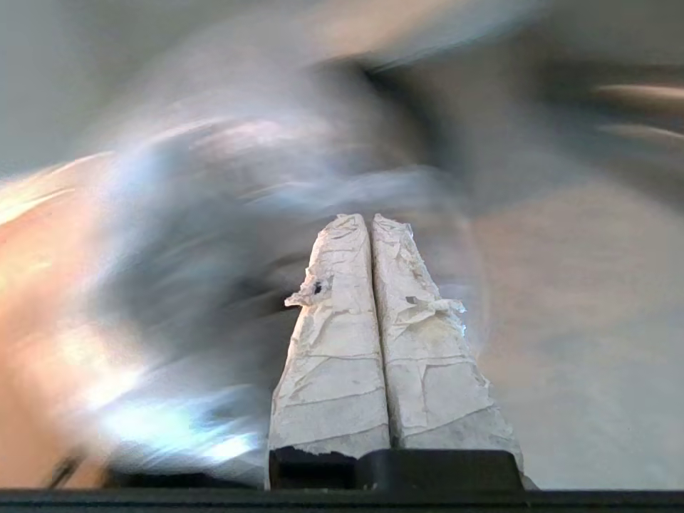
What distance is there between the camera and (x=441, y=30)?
47.7 centimetres

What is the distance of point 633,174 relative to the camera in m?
0.51

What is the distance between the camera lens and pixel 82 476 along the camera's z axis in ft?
2.51

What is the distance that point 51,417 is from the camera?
73.2 cm

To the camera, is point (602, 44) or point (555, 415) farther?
point (555, 415)

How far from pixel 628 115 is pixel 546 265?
0.592ft

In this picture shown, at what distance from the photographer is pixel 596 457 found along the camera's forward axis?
62.1 centimetres

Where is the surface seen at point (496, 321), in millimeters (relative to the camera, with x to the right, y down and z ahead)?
(193, 82, 579)

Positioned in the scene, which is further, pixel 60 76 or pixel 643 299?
pixel 643 299

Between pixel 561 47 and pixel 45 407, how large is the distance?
0.88 m

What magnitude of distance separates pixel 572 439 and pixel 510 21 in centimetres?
52.5

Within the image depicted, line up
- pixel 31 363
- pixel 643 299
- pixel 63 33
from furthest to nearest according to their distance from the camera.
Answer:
pixel 31 363, pixel 643 299, pixel 63 33

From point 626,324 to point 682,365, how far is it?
8.8 cm

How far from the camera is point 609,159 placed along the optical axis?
0.51 m

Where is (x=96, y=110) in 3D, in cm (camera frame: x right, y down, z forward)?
(-26.5, -15.7, 48.4)

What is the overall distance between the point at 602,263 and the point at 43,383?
0.82 m

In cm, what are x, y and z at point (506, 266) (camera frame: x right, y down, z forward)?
(19.6, 1.2, 55.3)

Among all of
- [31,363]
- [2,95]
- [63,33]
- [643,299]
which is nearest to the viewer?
[2,95]

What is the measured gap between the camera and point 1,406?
0.74 metres

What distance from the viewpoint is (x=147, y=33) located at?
50.0cm

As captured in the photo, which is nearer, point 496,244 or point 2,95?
point 2,95

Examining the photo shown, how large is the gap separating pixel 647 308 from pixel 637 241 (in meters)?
0.09

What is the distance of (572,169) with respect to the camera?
51.4 cm
